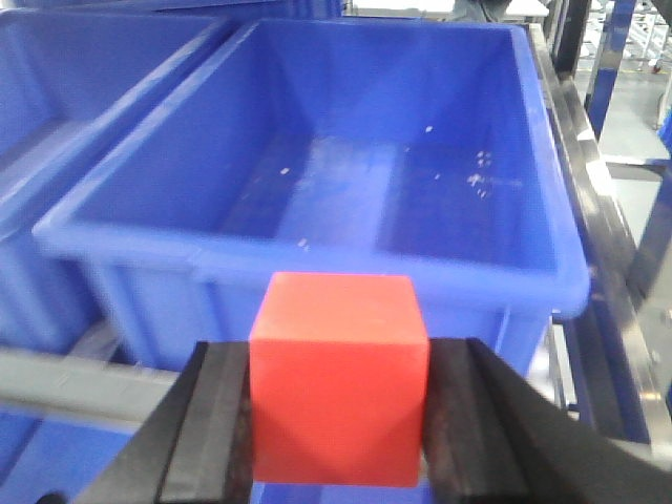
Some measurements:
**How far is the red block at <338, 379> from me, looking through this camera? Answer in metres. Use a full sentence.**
The red block at <338, 379> lies at roughly 0.100m from the camera.

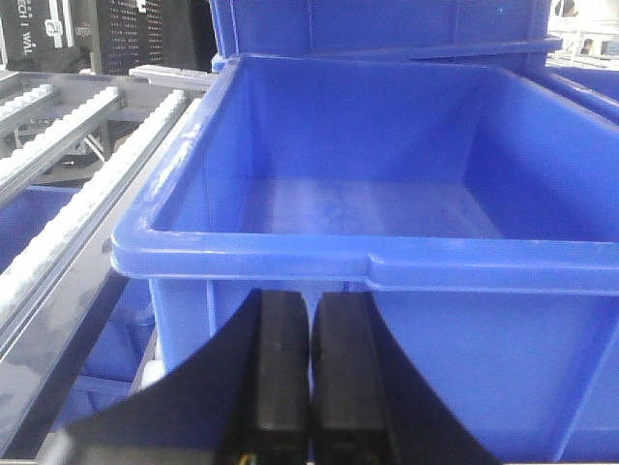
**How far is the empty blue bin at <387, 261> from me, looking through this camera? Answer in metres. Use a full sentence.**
The empty blue bin at <387, 261> lies at roughly 0.216m from the camera.

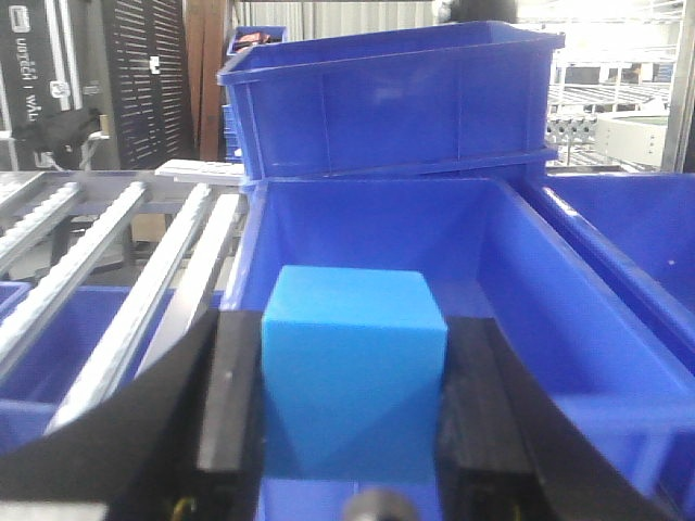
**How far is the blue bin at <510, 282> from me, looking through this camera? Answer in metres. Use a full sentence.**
The blue bin at <510, 282> lies at roughly 0.703m from the camera.

